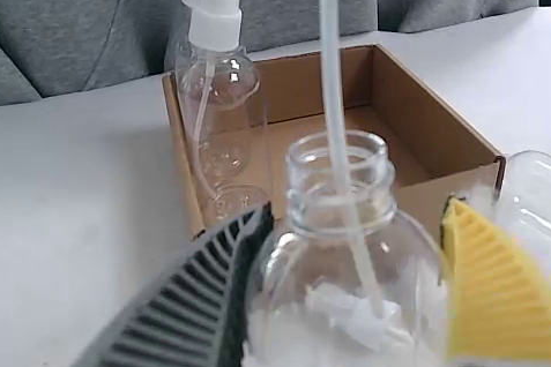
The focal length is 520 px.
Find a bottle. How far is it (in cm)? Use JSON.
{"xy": [318, 337], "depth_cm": 9.1}
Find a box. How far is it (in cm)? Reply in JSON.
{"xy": [438, 152], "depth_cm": 31.9}
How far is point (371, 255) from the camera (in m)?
0.09
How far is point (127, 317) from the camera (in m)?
0.08
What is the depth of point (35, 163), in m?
0.34
